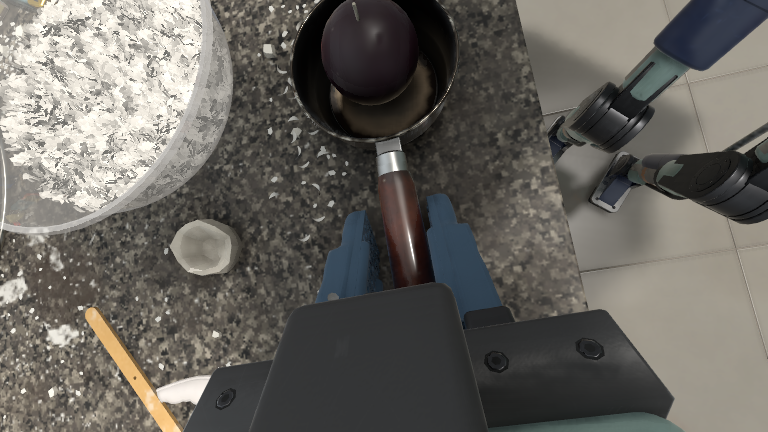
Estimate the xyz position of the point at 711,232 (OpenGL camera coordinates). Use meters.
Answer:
(0.852, -0.043, -0.798)

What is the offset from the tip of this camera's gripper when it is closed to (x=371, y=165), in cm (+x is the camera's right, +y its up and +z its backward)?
(-1.6, 3.5, -2.3)

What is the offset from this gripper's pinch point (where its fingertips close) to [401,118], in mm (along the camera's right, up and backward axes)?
(1, 62, -20)

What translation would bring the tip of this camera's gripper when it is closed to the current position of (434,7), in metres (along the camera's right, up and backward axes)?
(0.015, 0.106, 0.009)

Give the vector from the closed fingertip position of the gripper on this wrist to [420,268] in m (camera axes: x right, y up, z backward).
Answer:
(0.007, -0.018, 0.026)

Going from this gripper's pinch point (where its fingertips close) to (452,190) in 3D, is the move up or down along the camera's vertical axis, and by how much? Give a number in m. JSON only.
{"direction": "up", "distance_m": 0.019}

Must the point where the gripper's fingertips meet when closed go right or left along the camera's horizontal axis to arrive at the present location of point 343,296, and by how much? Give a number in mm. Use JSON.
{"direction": "left", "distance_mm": 23}

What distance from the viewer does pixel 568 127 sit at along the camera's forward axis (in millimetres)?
510

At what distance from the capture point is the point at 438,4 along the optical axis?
0.145m

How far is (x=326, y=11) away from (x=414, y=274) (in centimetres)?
14.1

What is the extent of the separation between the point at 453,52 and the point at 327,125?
7.4cm

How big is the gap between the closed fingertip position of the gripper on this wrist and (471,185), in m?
0.047

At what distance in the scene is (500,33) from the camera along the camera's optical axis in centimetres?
17.5

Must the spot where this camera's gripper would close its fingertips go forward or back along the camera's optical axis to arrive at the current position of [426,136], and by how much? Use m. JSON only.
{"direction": "forward", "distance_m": 0.019}

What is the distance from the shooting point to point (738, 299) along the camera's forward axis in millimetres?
778

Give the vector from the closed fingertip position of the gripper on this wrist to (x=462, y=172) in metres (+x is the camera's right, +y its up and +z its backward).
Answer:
(0.035, 0.029, -0.015)

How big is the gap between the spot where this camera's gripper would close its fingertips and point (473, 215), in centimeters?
4.3

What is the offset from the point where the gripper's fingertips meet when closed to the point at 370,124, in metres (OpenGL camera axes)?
(-0.017, 0.059, -0.023)

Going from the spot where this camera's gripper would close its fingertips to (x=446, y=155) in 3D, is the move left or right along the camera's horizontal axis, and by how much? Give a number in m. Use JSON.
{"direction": "right", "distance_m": 0.027}

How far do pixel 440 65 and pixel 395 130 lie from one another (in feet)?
0.141
